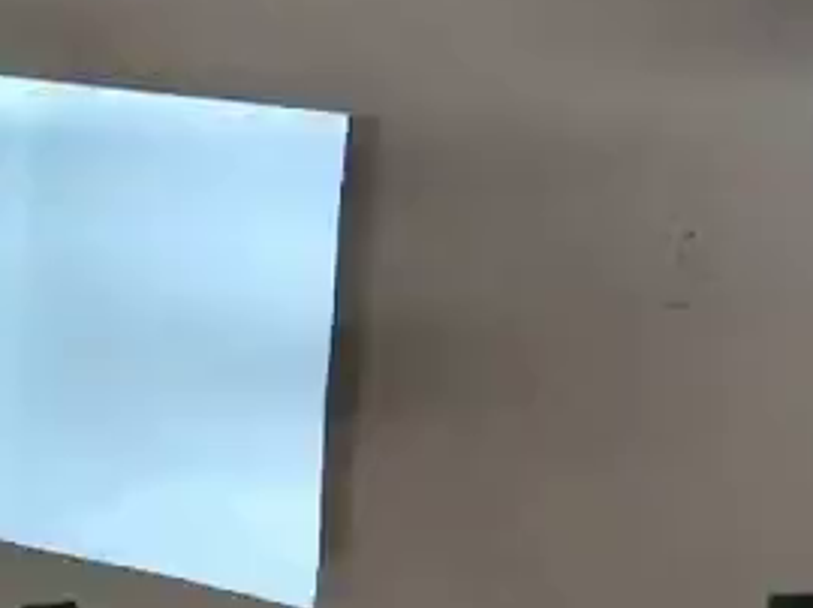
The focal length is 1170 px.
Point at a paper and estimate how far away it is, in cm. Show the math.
Location: (37, 305)
Edges: (3, 539), (51, 84)
Apparent size = sqrt((51 - 3)^2 + (539 - 84)^2) = 458 px
True size ≈ 20.6 cm
Depth = focal length * true size / apparent size = 1170 * 20.6 / 458 = 52.6 cm
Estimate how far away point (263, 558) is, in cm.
49.8
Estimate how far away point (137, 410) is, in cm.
50.3
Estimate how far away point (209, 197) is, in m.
0.486
